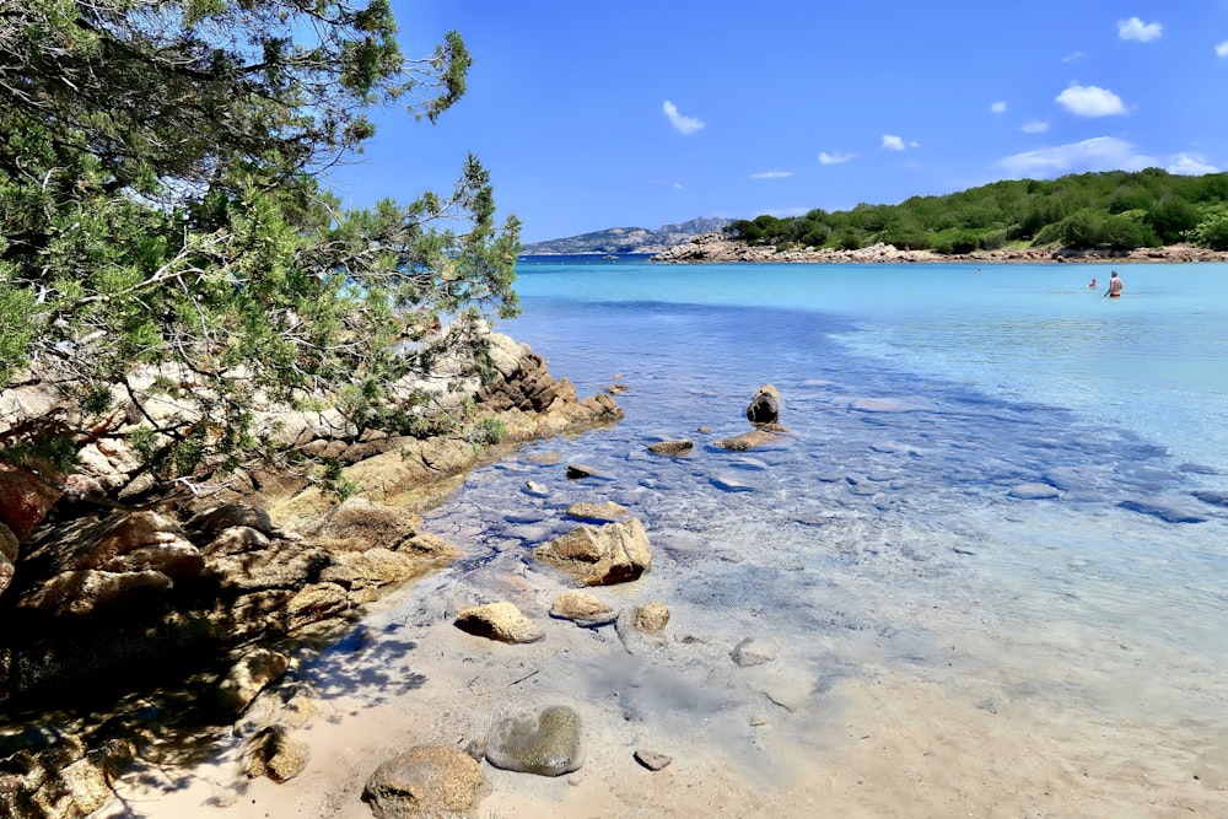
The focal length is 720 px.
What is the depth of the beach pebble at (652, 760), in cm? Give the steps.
Edges: (633, 753), (671, 763)
Physical size ≈ 27.3 cm
Size in the image = √((671 - 633)² + (763 - 753)²) = 39 px
Distance from the camera = focal length · physical size / size in the image = 720 · 27.3 / 39 = 504.0 cm
